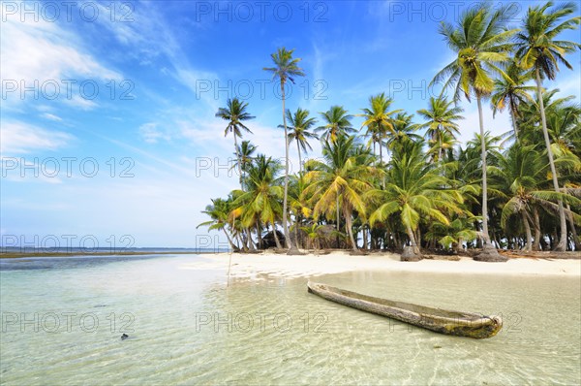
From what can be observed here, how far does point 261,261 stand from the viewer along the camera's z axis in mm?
22844

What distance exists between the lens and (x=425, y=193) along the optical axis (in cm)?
2066

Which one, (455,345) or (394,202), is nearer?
(455,345)

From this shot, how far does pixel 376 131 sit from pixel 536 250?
17.6 m

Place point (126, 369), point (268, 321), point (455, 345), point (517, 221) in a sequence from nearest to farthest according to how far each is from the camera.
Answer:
point (126, 369) → point (455, 345) → point (268, 321) → point (517, 221)

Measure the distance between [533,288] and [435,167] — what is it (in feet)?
47.9

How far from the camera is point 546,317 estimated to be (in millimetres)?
6316

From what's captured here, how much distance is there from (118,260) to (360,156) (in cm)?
3273

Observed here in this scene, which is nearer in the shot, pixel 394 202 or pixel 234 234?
pixel 394 202

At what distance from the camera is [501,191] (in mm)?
22109

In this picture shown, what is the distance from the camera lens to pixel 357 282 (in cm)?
1187

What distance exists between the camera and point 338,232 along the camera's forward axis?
2720 centimetres

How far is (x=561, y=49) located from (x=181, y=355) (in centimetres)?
2758

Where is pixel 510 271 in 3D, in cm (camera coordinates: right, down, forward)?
(1192, 422, 1491)

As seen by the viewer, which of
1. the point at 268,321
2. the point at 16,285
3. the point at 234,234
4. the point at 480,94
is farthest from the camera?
the point at 234,234

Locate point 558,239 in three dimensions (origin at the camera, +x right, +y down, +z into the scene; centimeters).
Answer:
(2397, 412, 2467)

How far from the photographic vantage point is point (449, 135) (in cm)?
3209

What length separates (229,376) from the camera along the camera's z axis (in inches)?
146

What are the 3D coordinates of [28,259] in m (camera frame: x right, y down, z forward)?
(-33.56, 8.50, 35.31)

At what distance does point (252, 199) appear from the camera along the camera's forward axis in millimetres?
31516

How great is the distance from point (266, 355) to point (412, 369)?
218 cm

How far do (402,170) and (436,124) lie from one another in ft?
44.4

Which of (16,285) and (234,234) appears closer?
(16,285)
